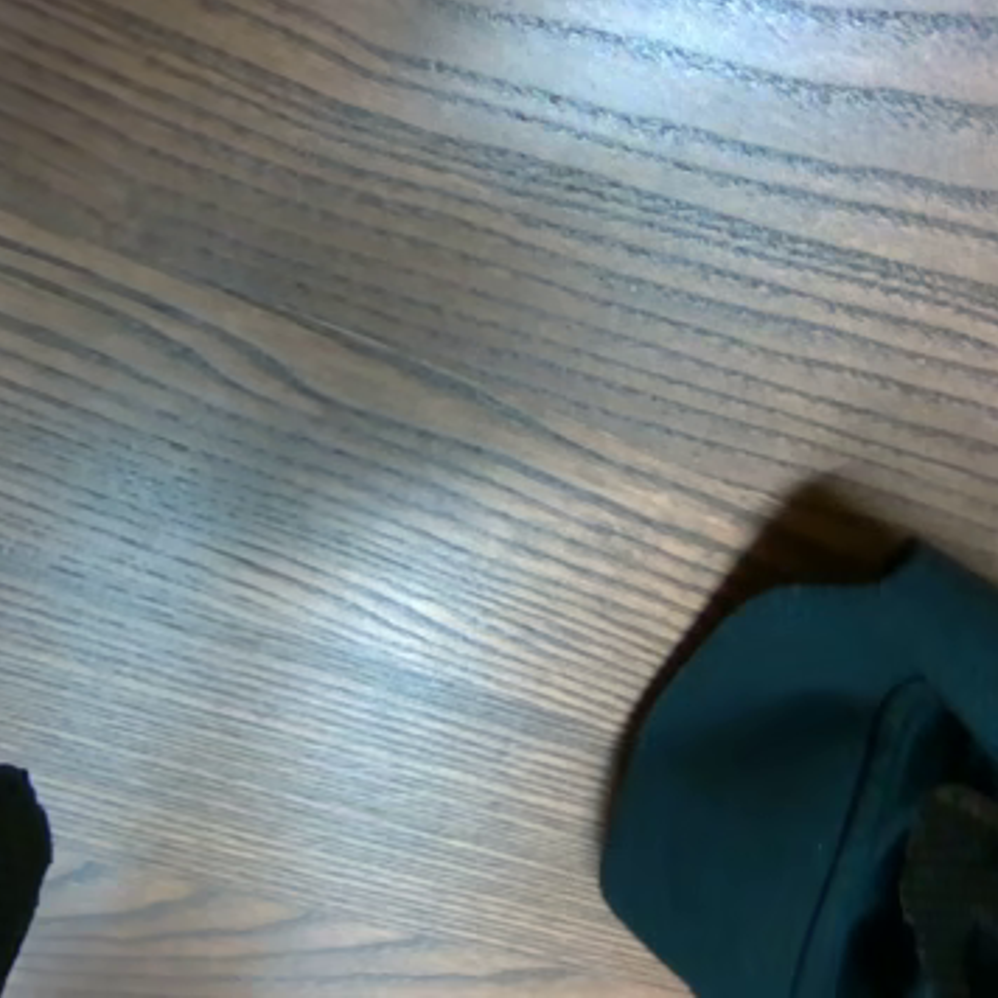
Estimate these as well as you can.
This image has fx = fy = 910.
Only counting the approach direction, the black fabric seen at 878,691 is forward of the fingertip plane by 10.7 cm.
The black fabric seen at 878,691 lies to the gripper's right.
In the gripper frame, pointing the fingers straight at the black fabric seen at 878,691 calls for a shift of 9.8 cm right and 6.8 cm down.
